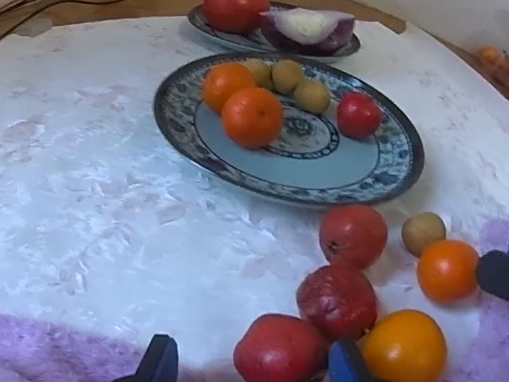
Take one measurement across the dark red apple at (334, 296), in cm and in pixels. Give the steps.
Real size ≈ 3.1 cm
Endpoints: (311, 273), (367, 329)
Size in the image = √((367 - 311)² + (329 - 273)²) = 79 px
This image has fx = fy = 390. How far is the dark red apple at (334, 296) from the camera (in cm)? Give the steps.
Distance = focal length × real size / size in the image = 390 × 3.1 / 79 = 15.3 cm
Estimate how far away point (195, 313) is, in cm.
15.6
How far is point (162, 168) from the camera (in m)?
0.21
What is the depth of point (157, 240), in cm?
17.7
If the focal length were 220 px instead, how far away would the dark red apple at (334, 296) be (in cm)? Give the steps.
Distance = focal length × real size / size in the image = 220 × 3.1 / 79 = 8.6 cm
